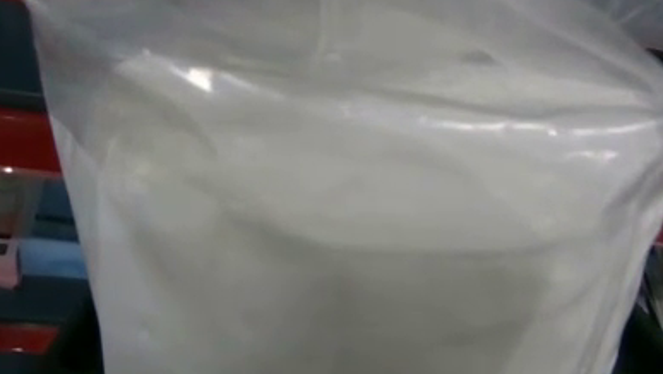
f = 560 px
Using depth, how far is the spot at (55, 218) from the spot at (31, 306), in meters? 0.105 m
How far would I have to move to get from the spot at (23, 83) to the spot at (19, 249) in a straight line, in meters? 0.407 m
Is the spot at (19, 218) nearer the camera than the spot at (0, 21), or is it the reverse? the spot at (0, 21)
